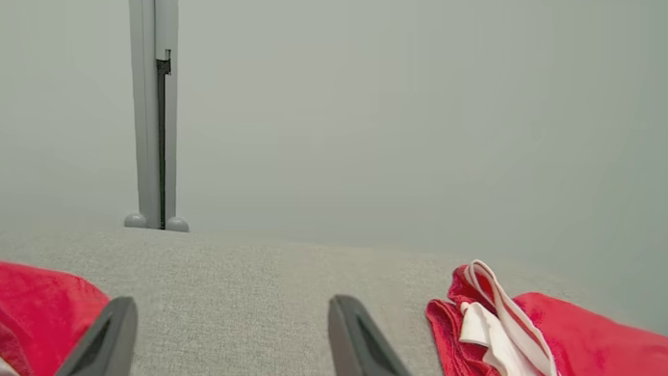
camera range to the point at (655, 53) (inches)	32
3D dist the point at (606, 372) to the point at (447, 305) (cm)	10
